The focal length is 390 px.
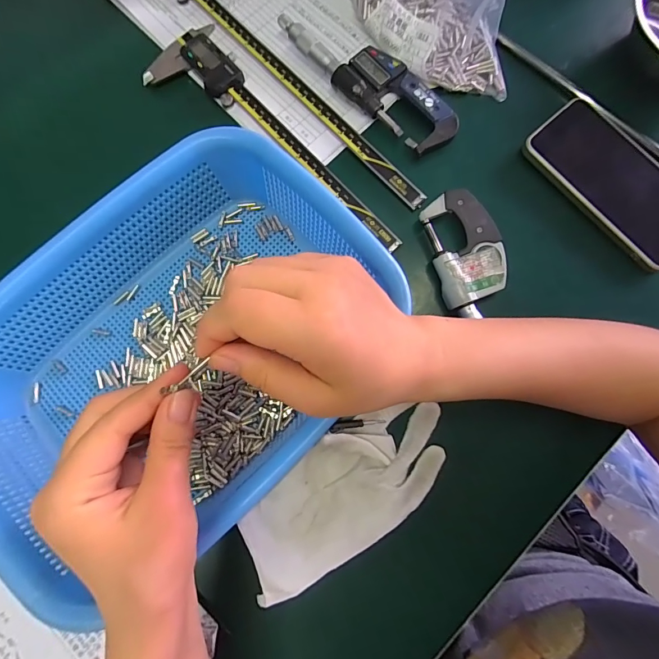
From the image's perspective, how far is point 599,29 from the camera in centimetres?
34.0

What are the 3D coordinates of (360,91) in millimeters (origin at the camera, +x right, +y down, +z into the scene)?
(27, -207, 325)

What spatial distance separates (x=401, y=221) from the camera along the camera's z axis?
0.34 m

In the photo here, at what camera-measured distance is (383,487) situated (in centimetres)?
29.0

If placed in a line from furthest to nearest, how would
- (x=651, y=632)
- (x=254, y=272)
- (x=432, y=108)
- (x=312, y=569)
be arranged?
(x=432, y=108) → (x=312, y=569) → (x=651, y=632) → (x=254, y=272)

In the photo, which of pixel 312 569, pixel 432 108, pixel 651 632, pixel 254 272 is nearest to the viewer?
pixel 254 272

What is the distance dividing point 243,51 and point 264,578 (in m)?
0.44

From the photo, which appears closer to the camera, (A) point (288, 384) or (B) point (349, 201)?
(A) point (288, 384)

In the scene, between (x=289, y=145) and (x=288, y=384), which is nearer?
(x=288, y=384)

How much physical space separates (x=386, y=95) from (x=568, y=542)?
0.45m

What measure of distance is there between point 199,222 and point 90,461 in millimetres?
208

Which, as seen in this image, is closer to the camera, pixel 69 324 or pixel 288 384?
pixel 288 384

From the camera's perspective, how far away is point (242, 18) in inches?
14.11

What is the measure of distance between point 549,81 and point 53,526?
464 mm

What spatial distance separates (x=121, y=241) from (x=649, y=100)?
1.558 feet

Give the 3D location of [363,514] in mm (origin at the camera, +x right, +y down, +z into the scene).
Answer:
(25, 134, 297)

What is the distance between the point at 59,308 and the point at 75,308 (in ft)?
0.04

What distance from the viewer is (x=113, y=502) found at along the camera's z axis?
0.18 metres

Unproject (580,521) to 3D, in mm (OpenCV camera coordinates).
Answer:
(261, 197, 413)

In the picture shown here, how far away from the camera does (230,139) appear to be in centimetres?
26.7

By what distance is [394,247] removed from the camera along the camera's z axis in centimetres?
32.5

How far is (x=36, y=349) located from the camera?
307 mm

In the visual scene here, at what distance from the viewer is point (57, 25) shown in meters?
0.36
